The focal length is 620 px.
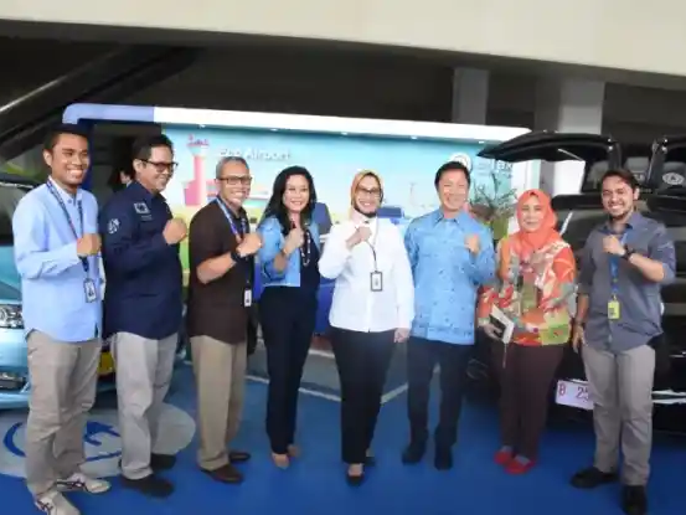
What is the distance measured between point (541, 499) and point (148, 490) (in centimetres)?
184

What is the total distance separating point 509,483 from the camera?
314 cm

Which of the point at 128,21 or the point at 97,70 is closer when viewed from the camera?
the point at 128,21

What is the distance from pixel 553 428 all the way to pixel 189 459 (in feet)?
7.16

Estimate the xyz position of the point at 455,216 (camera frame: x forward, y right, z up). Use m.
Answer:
(3.14, 0.57, 0.21)

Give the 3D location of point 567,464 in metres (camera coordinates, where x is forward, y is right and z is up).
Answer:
(3.35, 1.20, -1.11)

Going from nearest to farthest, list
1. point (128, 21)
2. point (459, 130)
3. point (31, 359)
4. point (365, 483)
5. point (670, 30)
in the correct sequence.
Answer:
point (31, 359) → point (365, 483) → point (459, 130) → point (128, 21) → point (670, 30)

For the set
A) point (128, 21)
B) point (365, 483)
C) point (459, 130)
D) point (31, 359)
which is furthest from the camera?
point (128, 21)

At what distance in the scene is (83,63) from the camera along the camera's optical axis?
9249 millimetres

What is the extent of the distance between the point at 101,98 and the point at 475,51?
516 cm

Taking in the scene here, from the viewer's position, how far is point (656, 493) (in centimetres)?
308

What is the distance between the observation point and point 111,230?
2.60m

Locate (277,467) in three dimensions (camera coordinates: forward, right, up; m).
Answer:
(3.19, -0.34, -1.08)

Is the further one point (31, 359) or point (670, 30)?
point (670, 30)

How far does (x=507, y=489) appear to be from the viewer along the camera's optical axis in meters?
3.07

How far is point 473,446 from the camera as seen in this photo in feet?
11.7

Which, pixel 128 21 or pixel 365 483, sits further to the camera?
pixel 128 21

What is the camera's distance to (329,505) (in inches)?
112

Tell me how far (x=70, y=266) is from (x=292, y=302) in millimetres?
1017

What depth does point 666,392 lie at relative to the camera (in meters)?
3.22

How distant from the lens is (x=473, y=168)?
5.54 metres

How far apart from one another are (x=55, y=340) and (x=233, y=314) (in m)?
0.77

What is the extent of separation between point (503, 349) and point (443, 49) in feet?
15.8
